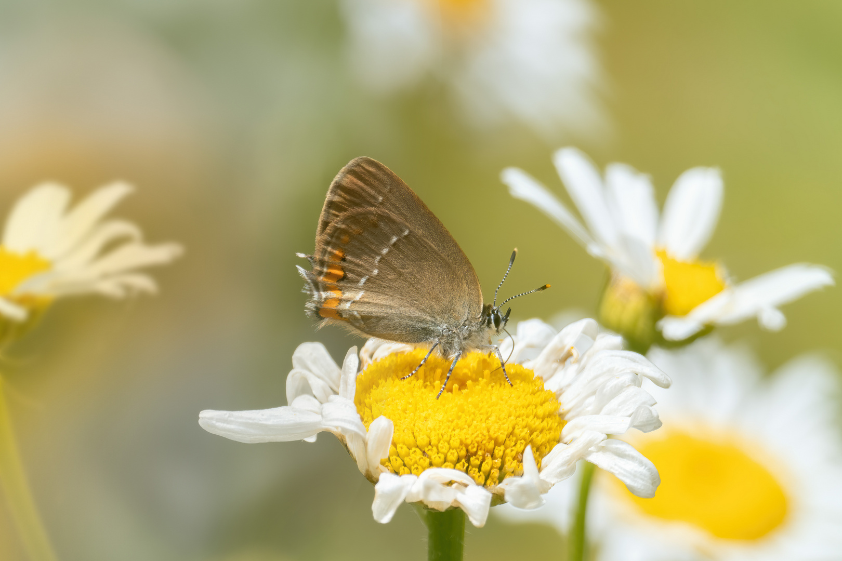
**Estimate the camera's range to the butterfly. Give it in inches.**
3.2

